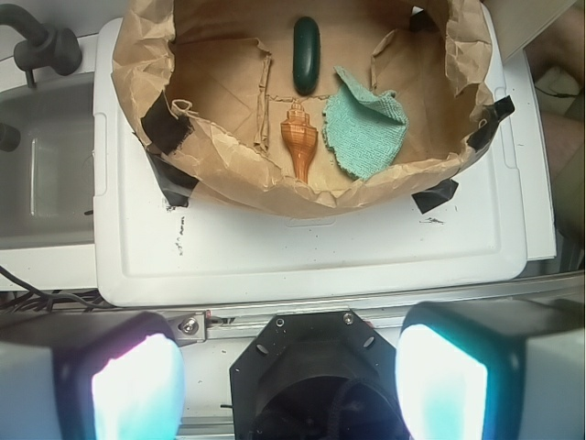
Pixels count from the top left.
Looking through the camera, the surface at 216,261 is about 0.281 meters away.
The depth at the white lid @ 302,266 is 0.280 meters.
From where the picture was taken, the surface at 396,311 is about 0.277 meters away.
Along the camera's viewing axis, the surface at 404,228 is 0.282 meters out.
Measured in 3D, the distance from the white lid @ 302,266 to the surface at 404,228 is 0.102 meters.
